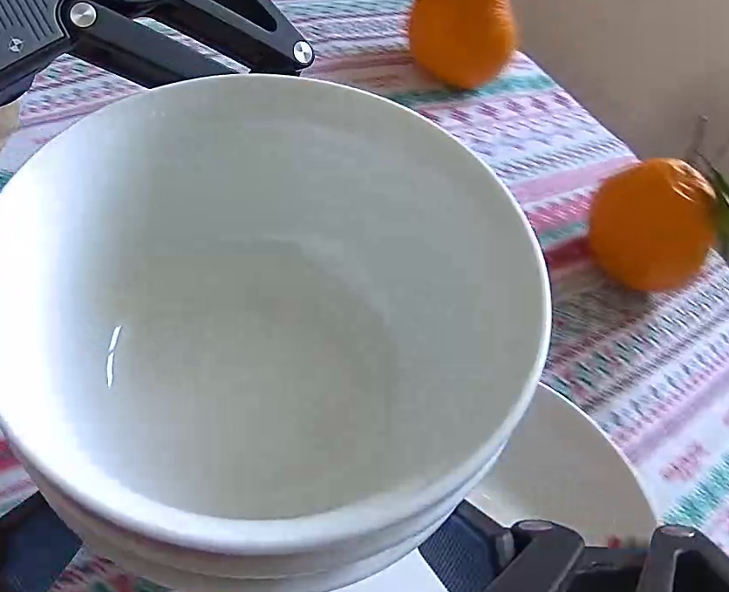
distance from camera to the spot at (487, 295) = 123 millimeters
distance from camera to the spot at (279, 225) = 149 millimeters
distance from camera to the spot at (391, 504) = 84 millimeters
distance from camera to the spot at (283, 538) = 78 millimeters
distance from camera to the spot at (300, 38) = 180 millimeters
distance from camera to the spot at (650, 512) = 221 millimeters
